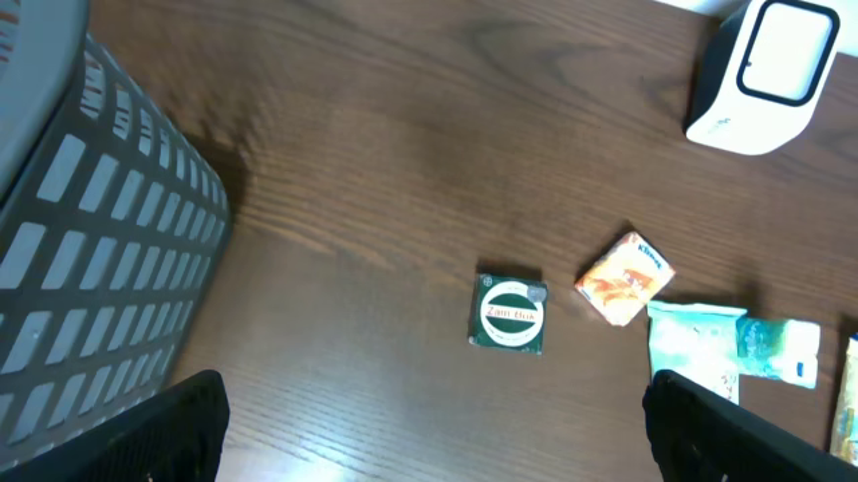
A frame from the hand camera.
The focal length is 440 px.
Input: Would the orange packet near (630, 275) have to move leftward in the picture to reach its centre?
A. no B. yes
Output: B
Input: Suppose the image is mirrored so that its left and right trade places. Is the green packet near (711, 342) then on the right or left side?
A. left B. right
Output: A
